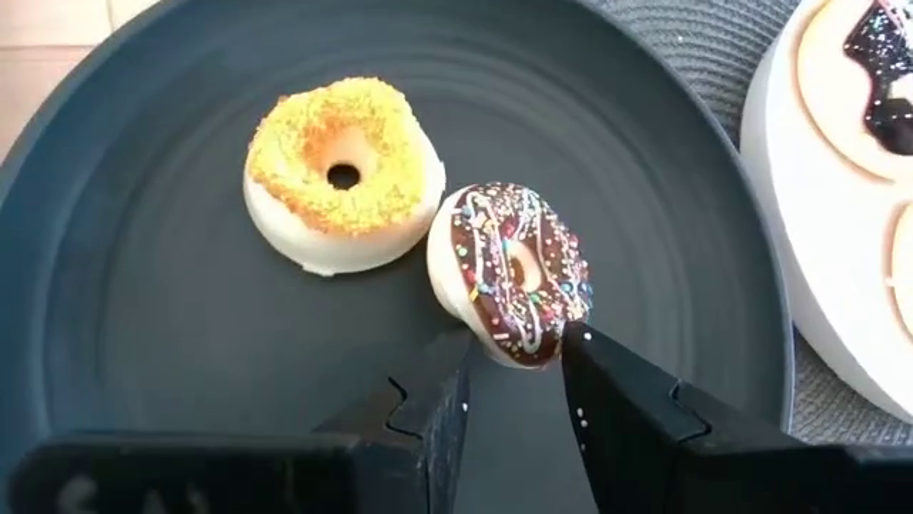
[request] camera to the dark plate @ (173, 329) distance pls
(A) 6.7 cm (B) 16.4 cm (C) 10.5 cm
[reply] C
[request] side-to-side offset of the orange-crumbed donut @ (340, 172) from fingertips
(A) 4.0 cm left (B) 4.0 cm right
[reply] A
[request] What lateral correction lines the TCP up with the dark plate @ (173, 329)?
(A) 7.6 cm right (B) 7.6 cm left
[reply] B
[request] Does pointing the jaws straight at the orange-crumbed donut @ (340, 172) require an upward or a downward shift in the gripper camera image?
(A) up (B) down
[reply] A
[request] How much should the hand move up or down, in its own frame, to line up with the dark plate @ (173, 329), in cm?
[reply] 0.5 cm up
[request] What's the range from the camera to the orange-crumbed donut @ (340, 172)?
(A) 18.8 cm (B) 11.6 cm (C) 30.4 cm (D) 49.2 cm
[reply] B
